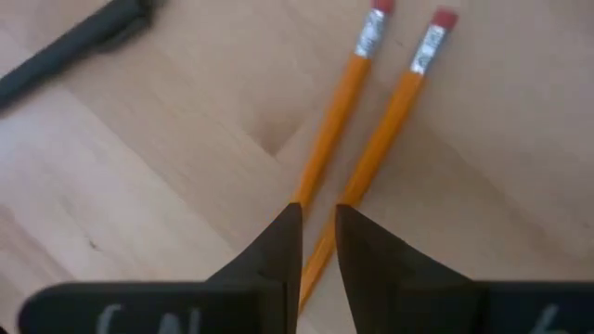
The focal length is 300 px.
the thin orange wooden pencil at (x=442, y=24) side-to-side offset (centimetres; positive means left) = -3.3
